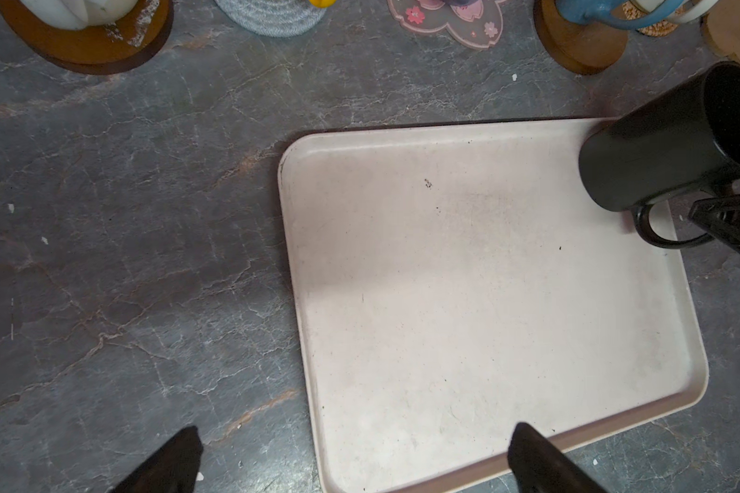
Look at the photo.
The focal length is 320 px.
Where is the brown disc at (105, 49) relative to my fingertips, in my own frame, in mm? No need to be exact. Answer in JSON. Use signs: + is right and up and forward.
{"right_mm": -179, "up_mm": 115, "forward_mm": 204}
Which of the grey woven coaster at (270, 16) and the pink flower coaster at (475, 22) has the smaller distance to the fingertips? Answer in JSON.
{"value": "grey woven coaster"}
